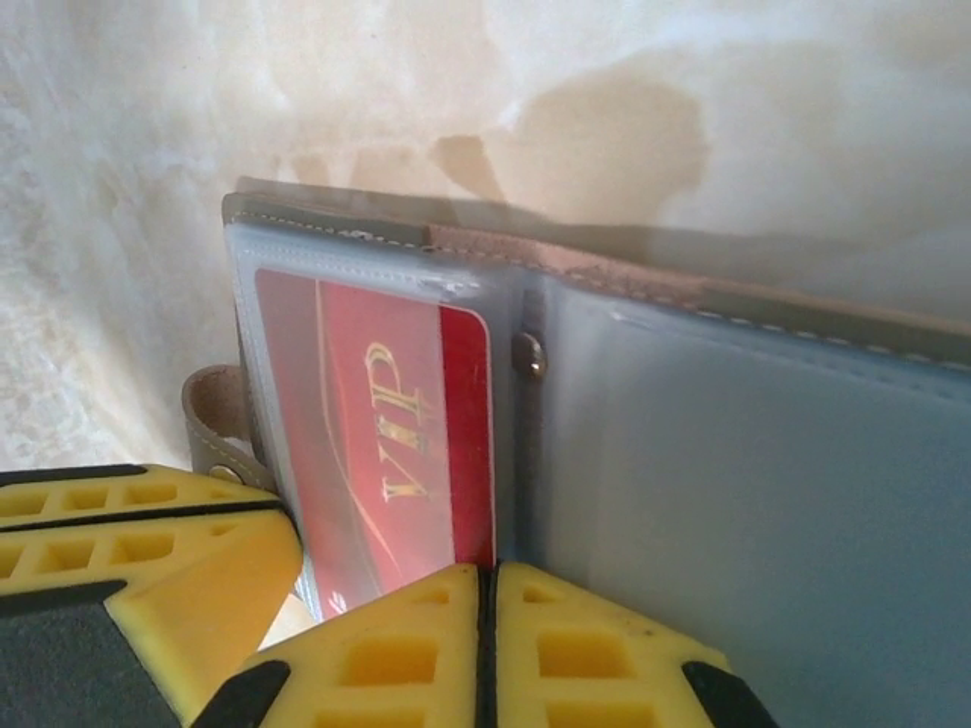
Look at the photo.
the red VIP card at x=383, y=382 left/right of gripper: left
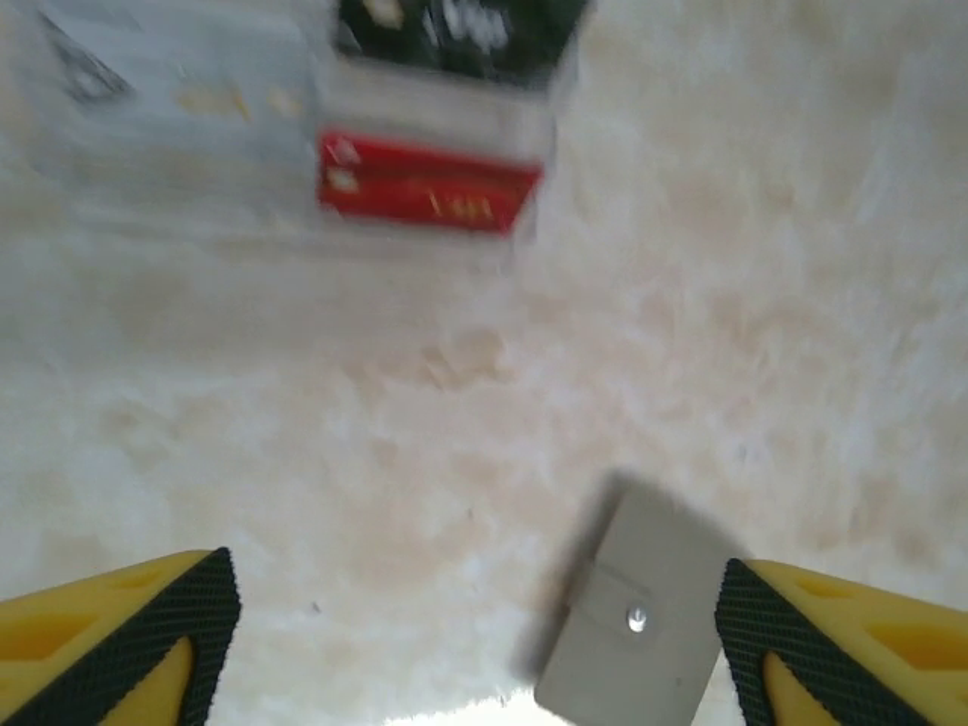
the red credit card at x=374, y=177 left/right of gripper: left
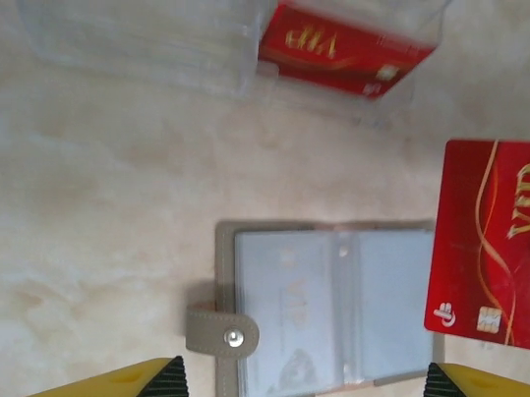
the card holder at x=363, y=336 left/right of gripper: right
